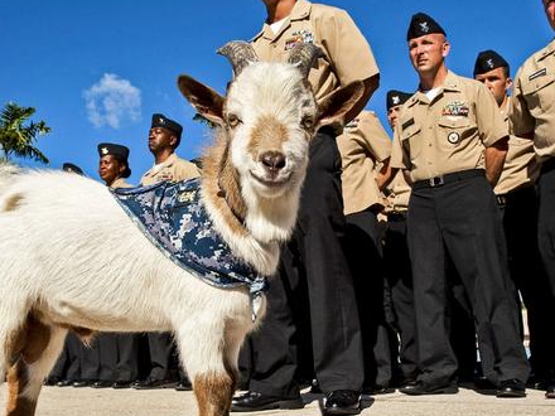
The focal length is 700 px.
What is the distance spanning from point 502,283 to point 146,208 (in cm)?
353

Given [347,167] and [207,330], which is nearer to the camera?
[207,330]

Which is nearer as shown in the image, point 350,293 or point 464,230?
point 350,293

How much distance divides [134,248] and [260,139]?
0.84 meters

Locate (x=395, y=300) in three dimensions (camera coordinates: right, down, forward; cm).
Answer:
(136, 107, 804)

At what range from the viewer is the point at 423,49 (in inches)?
272

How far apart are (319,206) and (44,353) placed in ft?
6.42

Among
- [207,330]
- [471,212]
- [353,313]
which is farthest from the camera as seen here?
[471,212]

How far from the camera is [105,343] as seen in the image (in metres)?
10.3

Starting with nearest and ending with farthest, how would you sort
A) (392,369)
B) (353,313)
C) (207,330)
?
(207,330)
(353,313)
(392,369)

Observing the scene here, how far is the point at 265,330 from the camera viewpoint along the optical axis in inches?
201

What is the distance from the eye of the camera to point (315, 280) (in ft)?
15.7

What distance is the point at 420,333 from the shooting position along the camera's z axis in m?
6.31

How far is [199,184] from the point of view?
143 inches

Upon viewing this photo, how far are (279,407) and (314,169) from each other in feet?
5.94

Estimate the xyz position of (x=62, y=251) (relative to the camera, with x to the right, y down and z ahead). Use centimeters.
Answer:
(-105, 21, 349)

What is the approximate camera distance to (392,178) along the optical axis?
8.48 m

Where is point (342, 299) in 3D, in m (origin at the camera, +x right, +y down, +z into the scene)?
(0.45, 0.63, 4.82)

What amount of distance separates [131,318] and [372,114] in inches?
229

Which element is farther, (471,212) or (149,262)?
(471,212)

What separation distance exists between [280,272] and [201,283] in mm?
1984

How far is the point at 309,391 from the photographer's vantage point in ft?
24.5

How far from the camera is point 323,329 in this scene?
4.72m
